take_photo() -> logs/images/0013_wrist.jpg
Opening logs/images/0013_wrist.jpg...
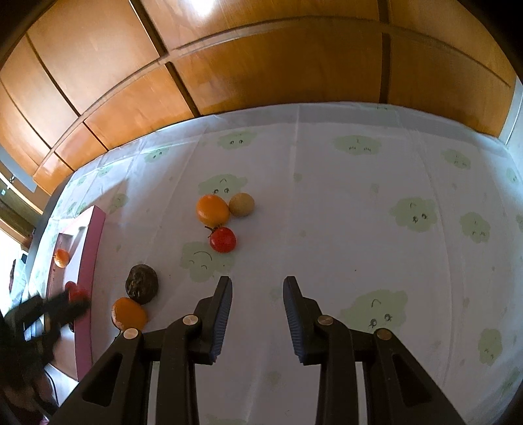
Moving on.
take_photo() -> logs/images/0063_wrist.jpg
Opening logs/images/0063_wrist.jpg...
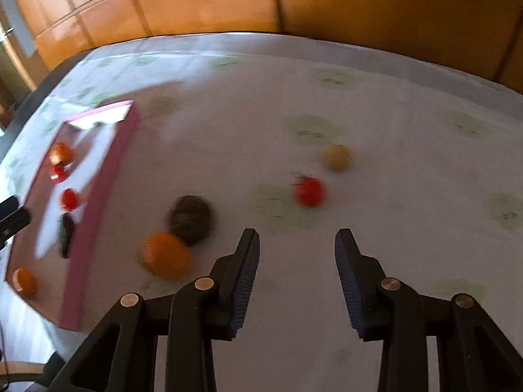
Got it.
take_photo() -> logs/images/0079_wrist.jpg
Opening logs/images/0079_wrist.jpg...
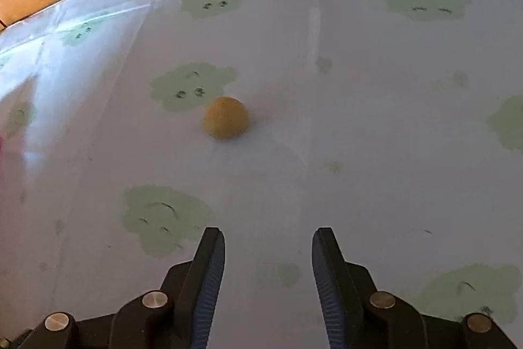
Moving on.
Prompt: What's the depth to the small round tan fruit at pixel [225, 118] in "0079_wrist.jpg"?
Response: about 19.0 cm

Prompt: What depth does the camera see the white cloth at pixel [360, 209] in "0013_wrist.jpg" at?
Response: about 18.8 cm

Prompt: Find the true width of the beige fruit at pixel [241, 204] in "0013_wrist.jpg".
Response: about 2.8 cm

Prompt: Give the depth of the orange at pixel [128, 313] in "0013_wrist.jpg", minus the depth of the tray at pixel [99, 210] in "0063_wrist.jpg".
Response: -6.0 cm

